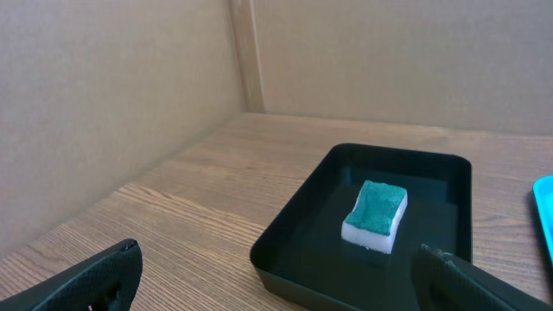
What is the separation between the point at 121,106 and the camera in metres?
0.523

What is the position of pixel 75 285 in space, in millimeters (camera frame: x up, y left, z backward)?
(-30, 47, -65)

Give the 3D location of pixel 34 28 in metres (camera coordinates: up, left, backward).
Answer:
(0.185, 0.354, -0.405)

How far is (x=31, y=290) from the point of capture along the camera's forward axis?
0.060 m

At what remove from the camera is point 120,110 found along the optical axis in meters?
0.523

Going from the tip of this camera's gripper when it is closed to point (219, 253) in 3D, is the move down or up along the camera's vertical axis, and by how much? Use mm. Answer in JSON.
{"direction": "down", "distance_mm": 84}

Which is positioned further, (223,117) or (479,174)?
(223,117)

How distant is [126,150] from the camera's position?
54.3cm

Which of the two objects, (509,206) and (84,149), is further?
(84,149)

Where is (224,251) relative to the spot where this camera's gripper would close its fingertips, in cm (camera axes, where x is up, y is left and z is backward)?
(-8.2, 6.4, -24.5)

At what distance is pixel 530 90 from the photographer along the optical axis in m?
0.459

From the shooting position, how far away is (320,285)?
0.922 ft

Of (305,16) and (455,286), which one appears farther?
(305,16)

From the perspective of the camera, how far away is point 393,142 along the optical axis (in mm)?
528

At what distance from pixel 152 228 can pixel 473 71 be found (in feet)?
1.930

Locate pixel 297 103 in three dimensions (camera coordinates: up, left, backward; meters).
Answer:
(0.134, -0.051, -0.712)

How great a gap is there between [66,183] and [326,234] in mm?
434

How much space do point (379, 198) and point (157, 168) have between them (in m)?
0.434

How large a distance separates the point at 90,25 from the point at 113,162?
0.783 ft

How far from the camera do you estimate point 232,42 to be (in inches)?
28.95

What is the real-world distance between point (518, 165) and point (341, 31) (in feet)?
1.278

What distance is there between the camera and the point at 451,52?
19.43 inches

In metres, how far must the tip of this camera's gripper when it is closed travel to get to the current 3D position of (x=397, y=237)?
0.272

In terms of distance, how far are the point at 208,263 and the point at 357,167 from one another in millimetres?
264

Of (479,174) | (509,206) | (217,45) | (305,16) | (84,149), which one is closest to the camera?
(509,206)

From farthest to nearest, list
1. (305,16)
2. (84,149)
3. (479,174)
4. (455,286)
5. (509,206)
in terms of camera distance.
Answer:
(305,16)
(84,149)
(479,174)
(509,206)
(455,286)

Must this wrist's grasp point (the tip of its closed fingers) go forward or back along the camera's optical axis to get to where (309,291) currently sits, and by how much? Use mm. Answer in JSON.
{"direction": "forward", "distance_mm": 132}
